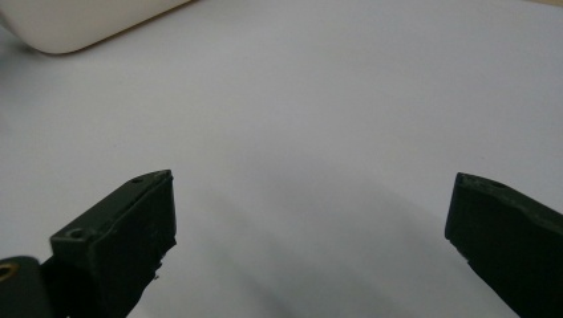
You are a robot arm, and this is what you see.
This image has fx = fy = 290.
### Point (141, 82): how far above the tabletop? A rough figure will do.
approximately 0 in

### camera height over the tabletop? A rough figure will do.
approximately 5 in

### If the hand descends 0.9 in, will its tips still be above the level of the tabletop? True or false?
true

